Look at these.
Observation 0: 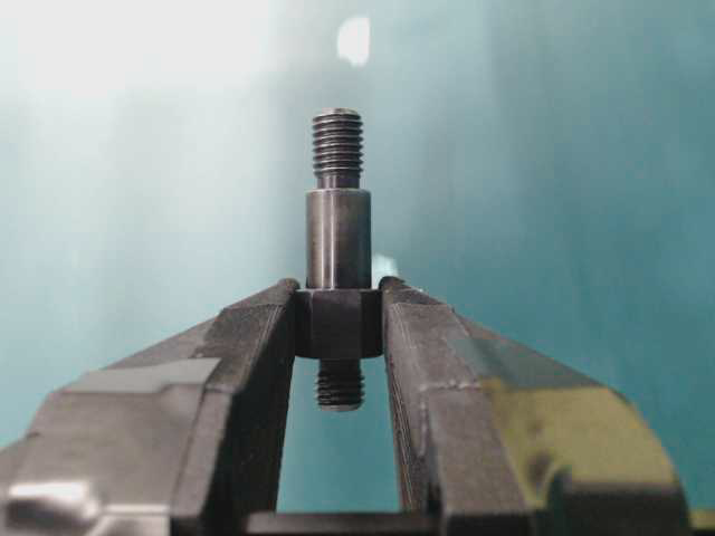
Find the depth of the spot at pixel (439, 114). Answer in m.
0.255 metres

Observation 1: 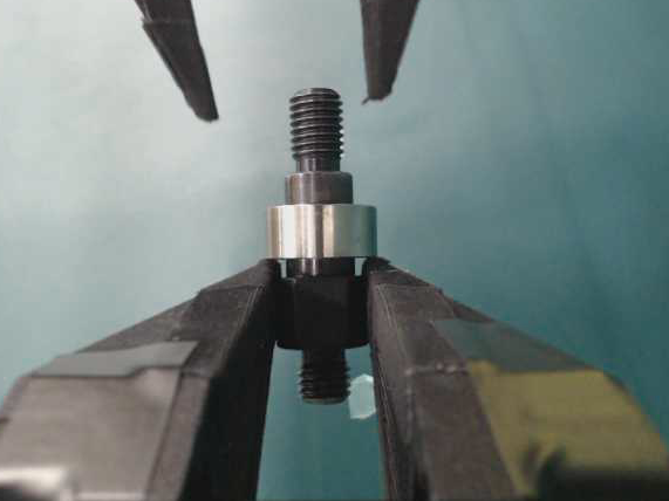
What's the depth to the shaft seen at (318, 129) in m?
0.157 metres

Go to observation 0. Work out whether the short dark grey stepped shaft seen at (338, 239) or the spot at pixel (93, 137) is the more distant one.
the spot at pixel (93, 137)

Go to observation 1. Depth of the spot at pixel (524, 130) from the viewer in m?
0.266 metres

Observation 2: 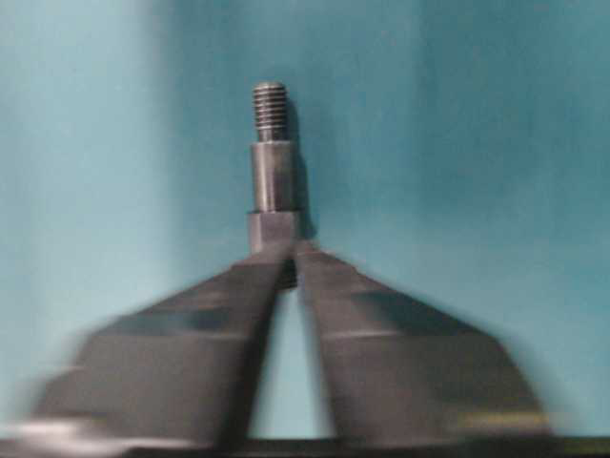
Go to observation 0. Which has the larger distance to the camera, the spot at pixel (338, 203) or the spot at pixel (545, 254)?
the spot at pixel (545, 254)

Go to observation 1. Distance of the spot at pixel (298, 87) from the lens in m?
0.290 metres

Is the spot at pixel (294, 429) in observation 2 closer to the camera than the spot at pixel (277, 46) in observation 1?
yep

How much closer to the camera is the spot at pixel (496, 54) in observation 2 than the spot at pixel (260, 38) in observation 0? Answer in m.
0.079 metres

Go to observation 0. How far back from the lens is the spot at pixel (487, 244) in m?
0.235 metres

